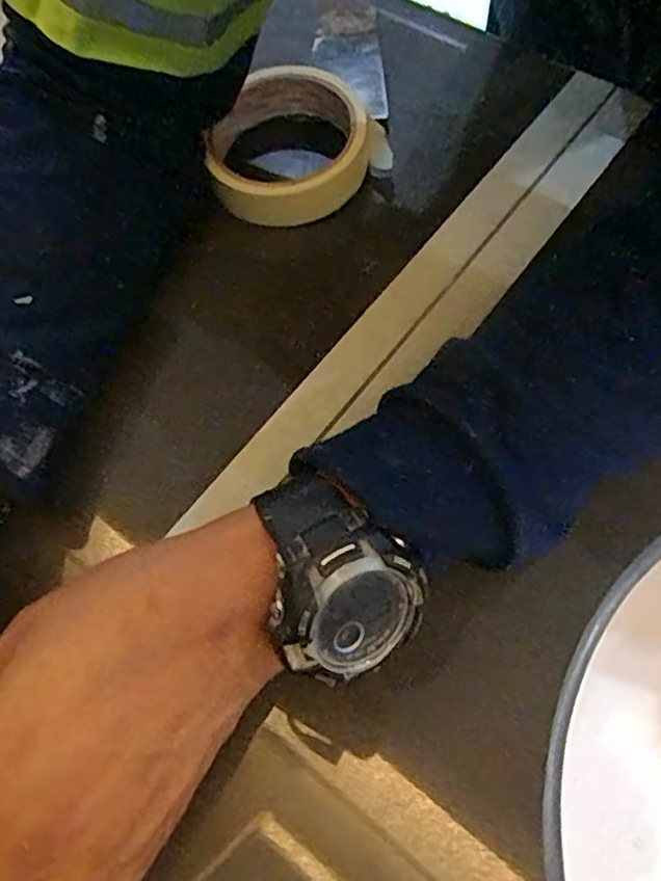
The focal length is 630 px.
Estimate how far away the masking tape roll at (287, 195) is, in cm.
35.6
